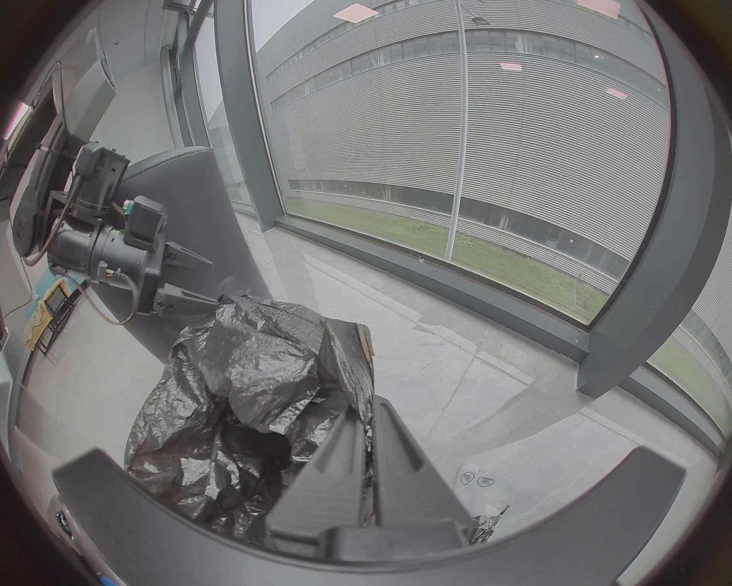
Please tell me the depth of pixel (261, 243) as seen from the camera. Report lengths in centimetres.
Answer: around 90.3 cm
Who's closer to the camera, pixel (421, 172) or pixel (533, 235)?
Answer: pixel (533, 235)
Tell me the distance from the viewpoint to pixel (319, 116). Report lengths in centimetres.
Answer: around 52.7 cm
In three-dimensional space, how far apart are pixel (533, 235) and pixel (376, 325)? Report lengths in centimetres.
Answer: around 42.1 cm
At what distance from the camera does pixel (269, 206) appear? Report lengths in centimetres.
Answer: around 96.1 cm
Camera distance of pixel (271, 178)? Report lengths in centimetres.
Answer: around 88.6 cm
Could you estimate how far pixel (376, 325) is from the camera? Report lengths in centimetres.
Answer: around 47.5 cm
